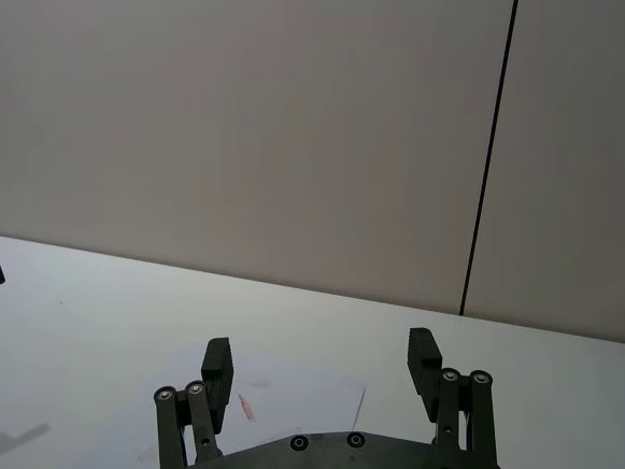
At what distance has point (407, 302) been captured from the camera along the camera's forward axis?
1.829 ft

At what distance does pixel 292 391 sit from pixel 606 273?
0.37 meters

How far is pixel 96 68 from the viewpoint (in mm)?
556

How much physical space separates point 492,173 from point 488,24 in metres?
0.15

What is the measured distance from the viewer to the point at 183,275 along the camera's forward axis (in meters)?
0.61

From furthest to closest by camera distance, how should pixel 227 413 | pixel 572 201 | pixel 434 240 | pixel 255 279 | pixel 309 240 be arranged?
pixel 255 279 > pixel 309 240 > pixel 434 240 > pixel 572 201 > pixel 227 413

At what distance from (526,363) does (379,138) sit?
29.6cm

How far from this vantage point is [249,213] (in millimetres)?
576

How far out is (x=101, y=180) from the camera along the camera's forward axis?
2.064 ft

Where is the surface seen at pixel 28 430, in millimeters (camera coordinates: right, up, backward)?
(-248, -172, -363)

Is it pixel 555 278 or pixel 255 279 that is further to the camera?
pixel 255 279

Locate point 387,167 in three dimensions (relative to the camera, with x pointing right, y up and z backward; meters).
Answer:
(0.088, 0.078, -0.496)

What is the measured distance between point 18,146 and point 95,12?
26.6 cm

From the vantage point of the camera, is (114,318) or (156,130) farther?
(156,130)

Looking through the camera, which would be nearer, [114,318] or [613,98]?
[613,98]

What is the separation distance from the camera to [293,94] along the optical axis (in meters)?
0.49

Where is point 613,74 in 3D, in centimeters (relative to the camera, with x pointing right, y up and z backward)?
(28.1, 14.9, -39.7)

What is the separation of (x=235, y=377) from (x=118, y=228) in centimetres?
35.1

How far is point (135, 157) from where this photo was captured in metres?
0.60

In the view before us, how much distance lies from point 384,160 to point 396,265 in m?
0.14

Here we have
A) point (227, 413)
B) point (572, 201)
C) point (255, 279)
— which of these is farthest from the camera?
point (255, 279)

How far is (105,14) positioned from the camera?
1.710ft

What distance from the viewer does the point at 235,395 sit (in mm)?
411
